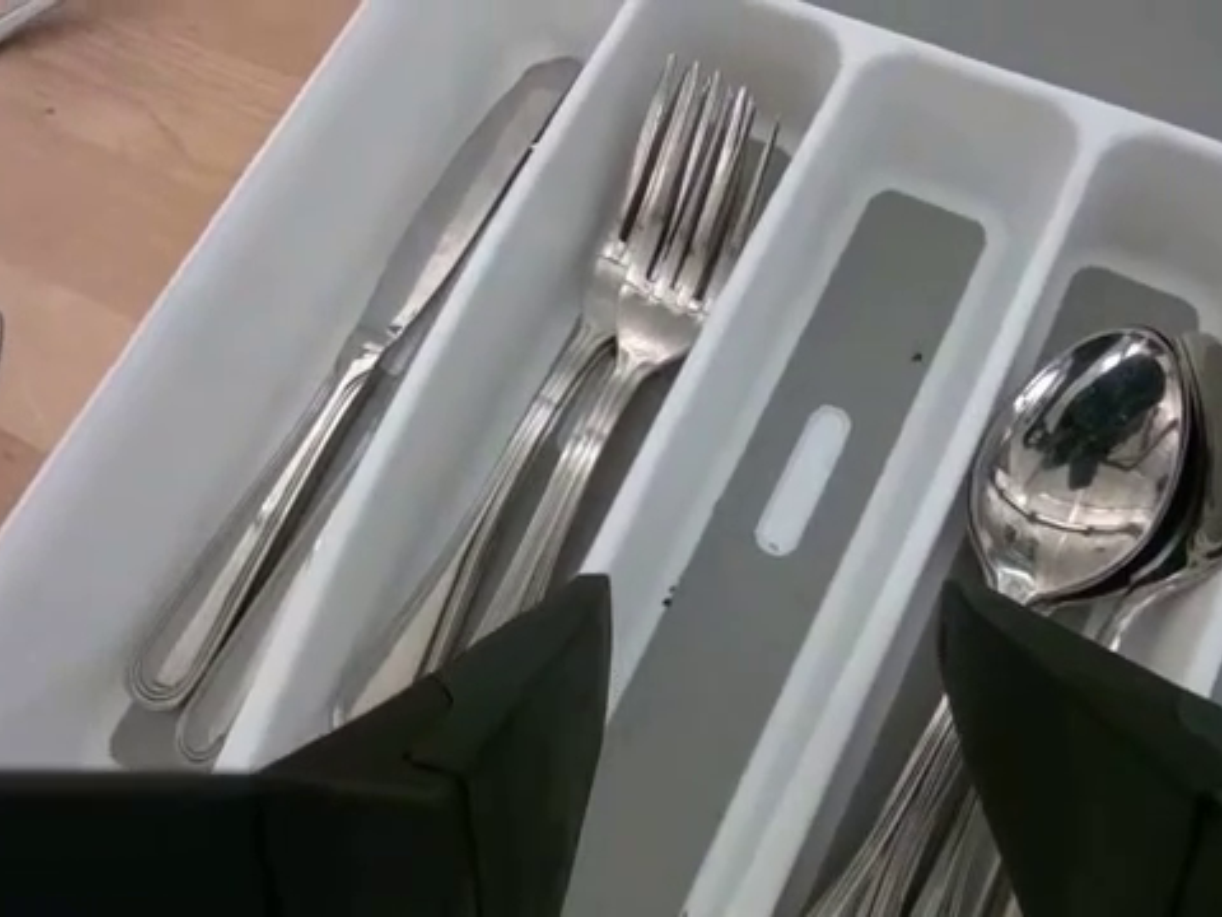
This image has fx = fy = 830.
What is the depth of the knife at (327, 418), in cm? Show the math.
Real span: about 21.3 cm
Endpoints: (142, 705), (559, 59)
Span in pixels = sqrt((559 - 142)^2 + (705 - 59)^2) = 769 px
Depth = focal length * real span / span in pixels = 830 * 21.3 / 769 = 23.0 cm
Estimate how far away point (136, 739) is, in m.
0.21
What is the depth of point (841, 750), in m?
0.17
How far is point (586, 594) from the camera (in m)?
0.10
